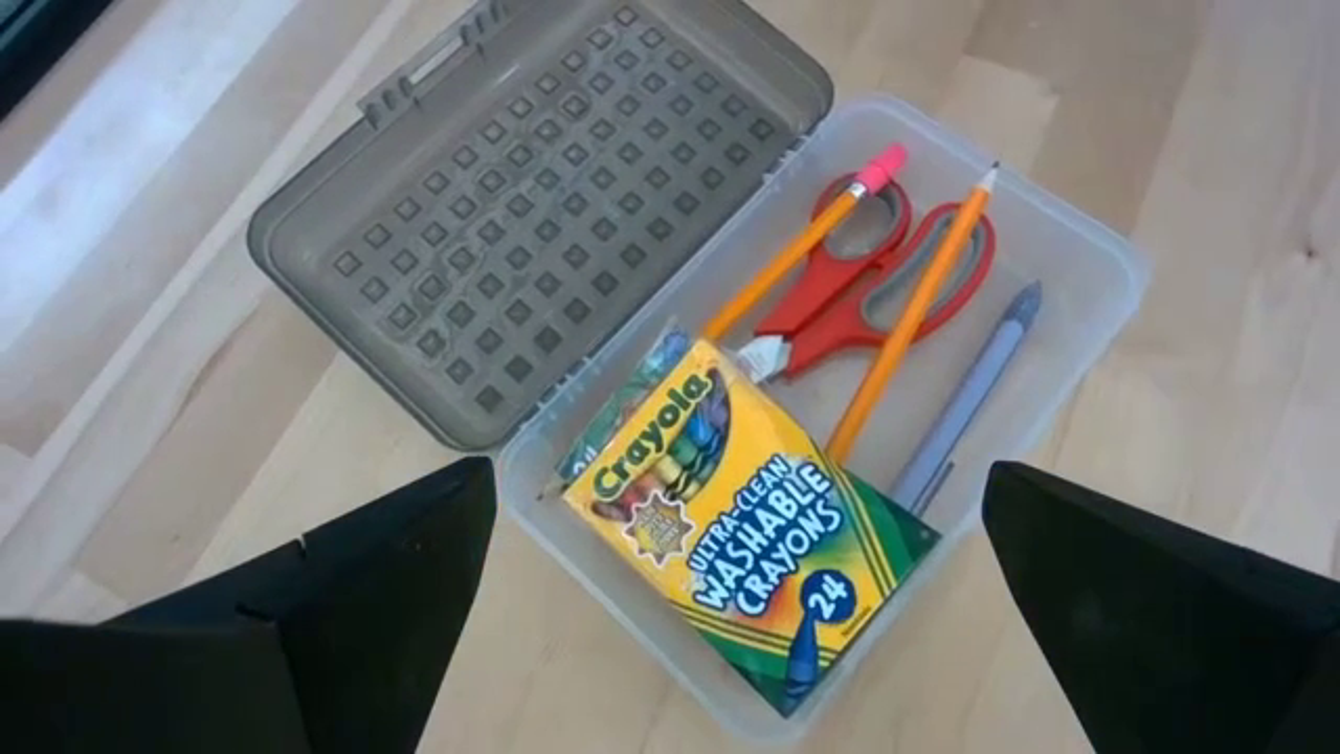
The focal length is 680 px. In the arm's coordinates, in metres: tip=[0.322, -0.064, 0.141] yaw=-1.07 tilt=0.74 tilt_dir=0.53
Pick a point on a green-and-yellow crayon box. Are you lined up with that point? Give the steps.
Green-and-yellow crayon box: at (775, 547)
Spot straight below the gripper: (720, 576)
Offset right in the picture: about 0.016 m
Offset up in the picture: about 0.007 m
Picture right, in the arm's axes = (cos(yaw), sin(yaw)) = (cos(-1.07), sin(-1.07)) = (0.480, -0.877)
Picture up, in the arm's axes = (-sin(yaw), cos(yaw)) = (0.877, 0.480)
Move = offset right * picture right + offset up * picture up = 0.016 * (0.480, -0.877) + 0.007 * (0.877, 0.480) = (0.014, -0.011) m
Goal = tip + move = (0.322, -0.064) + (0.014, -0.011) = (0.336, -0.075) m
Length of the move = sqrt(0.014^2 + (-0.011)^2) = 0.018 m
Lined up (within 0.02 m)? 0.018 < 0.02, so yes
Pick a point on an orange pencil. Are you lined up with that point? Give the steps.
Orange pencil: at (890, 355)
Spot straight below the gripper: (720, 576)
Offset right in the picture: about 0.063 m
Offset up in the picture: about 0.078 m
Picture right, in the arm's axes = (cos(yaw), sin(yaw)) = (cos(-1.07), sin(-1.07)) = (0.480, -0.877)
Picture up, in the arm's axes = (-sin(yaw), cos(yaw)) = (0.877, 0.480)
Move = offset right * picture right + offset up * picture up = 0.063 * (0.480, -0.877) + 0.078 * (0.877, 0.480) = (0.099, -0.018) m
Goal = tip + move = (0.322, -0.064) + (0.099, -0.018) = (0.421, -0.082) m
Length of the move = sqrt(0.099^2 + (-0.018)^2) = 0.101 m
Lined up (within 0.02 m)? 0.101 >= 0.02, so no
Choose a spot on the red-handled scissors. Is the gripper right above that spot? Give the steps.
Red-handled scissors: at (817, 323)
Spot straight below the gripper: (720, 576)
Offset right in the picture: about 0.042 m
Offset up in the picture: about 0.100 m
Picture right, in the arm's axes = (cos(yaw), sin(yaw)) = (cos(-1.07), sin(-1.07)) = (0.480, -0.877)
Picture up, in the arm's axes = (-sin(yaw), cos(yaw)) = (0.877, 0.480)
Move = offset right * picture right + offset up * picture up = 0.042 * (0.480, -0.877) + 0.100 * (0.877, 0.480) = (0.108, 0.011) m
Goal = tip + move = (0.322, -0.064) + (0.108, 0.011) = (0.430, -0.053) m
Length of the move = sqrt(0.108^2 + 0.011^2) = 0.109 m
Lined up (within 0.02 m)? 0.109 >= 0.02, so no
